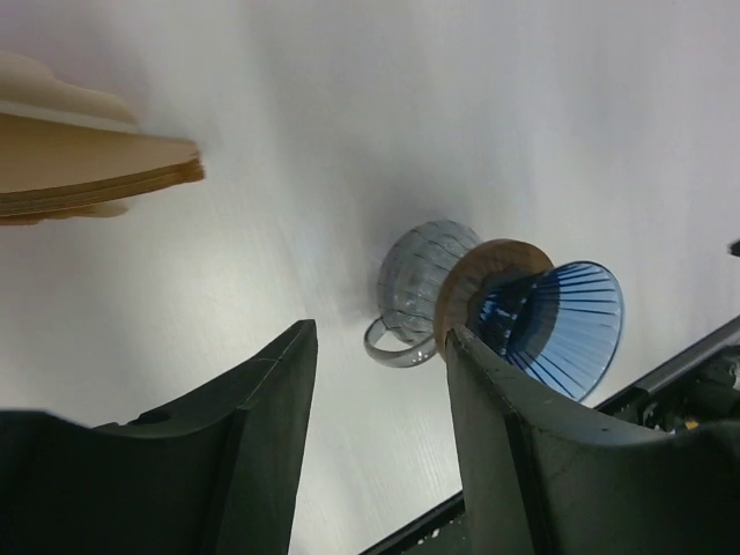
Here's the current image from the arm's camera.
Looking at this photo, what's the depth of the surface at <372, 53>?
About 12.8 inches.
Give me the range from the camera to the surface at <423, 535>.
About 18.5 inches.
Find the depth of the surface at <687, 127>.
About 19.5 inches.
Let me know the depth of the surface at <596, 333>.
About 11.2 inches.
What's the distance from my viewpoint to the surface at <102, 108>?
About 10.4 inches.
